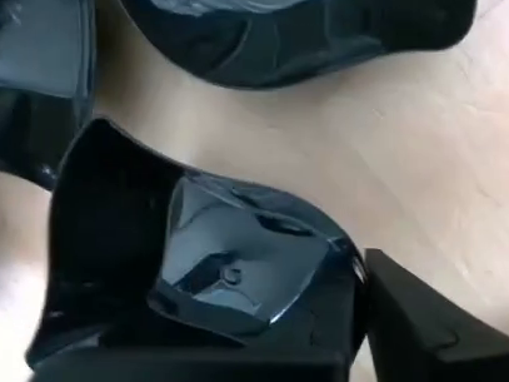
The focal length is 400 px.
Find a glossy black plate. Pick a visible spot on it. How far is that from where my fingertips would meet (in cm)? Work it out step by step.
Where the fingertips would meet: at (353, 265), depth ≈ 10.9 cm
Glossy black plate: at (258, 26), depth ≈ 9.8 cm
Forward = object depth - fingertip depth = 9.8 - 10.9 = -1.1 cm
Right of the fingertips ≈ -2.4 cm
Down from the fingertips ≈ -6.0 cm
Distance = sqrt(forward^2 + right^2 + down^2) = sqrt((-1.1)^2 + (-2.4)^2 + (-6.0)^2) = 6.6 cm
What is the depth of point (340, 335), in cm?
6.2
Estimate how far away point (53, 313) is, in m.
0.12
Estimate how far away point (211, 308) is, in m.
0.12
